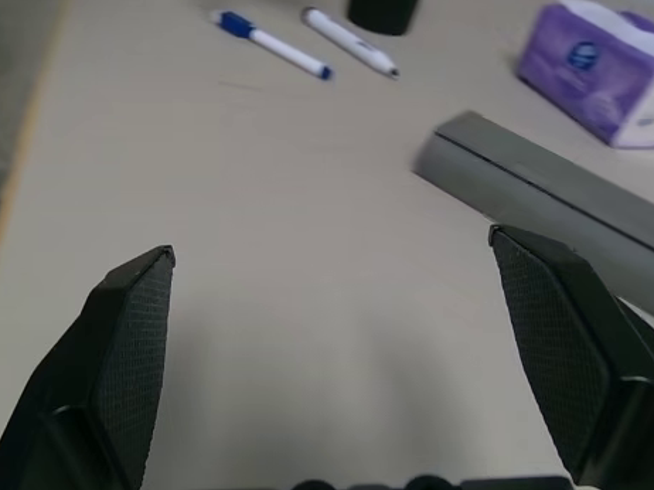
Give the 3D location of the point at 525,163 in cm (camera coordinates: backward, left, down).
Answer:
(-30.4, -10.7, -4.4)

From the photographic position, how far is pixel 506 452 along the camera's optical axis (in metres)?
0.19

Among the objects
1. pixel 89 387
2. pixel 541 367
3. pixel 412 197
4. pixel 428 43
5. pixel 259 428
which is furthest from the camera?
pixel 428 43

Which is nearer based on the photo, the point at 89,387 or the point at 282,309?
the point at 89,387

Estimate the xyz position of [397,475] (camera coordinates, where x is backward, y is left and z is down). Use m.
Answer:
(-0.172, -0.021, 0.070)

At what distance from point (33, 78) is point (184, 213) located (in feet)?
3.31

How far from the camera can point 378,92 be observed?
40.5 cm

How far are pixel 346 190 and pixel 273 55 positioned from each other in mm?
173

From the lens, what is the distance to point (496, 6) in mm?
682

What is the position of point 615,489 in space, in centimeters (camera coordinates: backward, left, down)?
(-9.0, -4.5, 3.8)

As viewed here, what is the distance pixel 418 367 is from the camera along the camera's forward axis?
0.687 feet

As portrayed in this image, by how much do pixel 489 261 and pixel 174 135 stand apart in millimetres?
176

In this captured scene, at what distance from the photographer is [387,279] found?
0.24 meters

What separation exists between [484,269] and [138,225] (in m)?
0.16

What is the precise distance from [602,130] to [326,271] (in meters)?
0.30

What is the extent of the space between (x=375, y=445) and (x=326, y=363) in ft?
0.11

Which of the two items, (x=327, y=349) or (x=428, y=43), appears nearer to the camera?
(x=327, y=349)

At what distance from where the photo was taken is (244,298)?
0.704 ft

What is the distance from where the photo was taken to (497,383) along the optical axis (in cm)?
21.3

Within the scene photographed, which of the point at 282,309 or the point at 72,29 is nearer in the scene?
the point at 282,309

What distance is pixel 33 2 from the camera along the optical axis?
959mm

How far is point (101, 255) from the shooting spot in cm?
21.3

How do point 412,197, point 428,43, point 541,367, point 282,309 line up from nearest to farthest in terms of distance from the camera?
point 541,367
point 282,309
point 412,197
point 428,43
